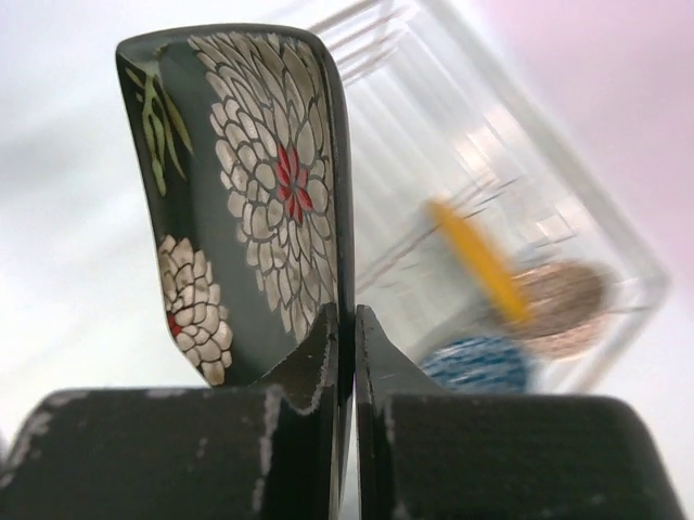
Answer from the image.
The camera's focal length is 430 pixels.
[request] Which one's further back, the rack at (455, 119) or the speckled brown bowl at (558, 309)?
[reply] The rack.
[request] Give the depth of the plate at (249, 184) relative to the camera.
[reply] ~19.4cm.
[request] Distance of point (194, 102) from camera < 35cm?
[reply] Yes.
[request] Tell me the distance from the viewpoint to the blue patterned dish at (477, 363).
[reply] ~42.3cm.
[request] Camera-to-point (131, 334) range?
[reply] ~38.1cm.
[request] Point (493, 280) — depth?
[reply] ~39.6cm.
